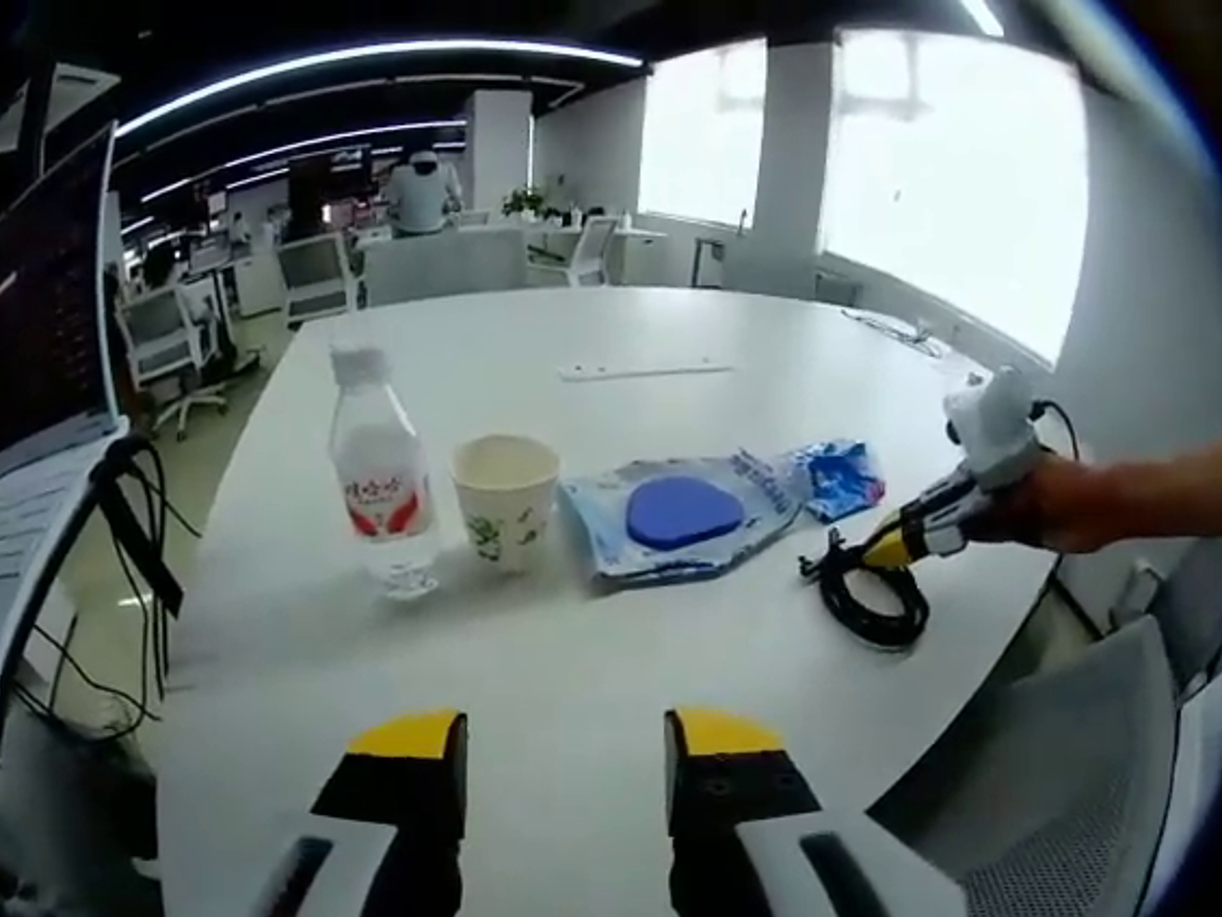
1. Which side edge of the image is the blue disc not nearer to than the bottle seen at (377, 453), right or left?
Left
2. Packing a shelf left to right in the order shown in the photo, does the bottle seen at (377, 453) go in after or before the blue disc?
Before
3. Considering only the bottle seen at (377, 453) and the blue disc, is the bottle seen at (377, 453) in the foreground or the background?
The foreground
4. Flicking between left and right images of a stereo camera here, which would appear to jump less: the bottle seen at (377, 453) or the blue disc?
The blue disc
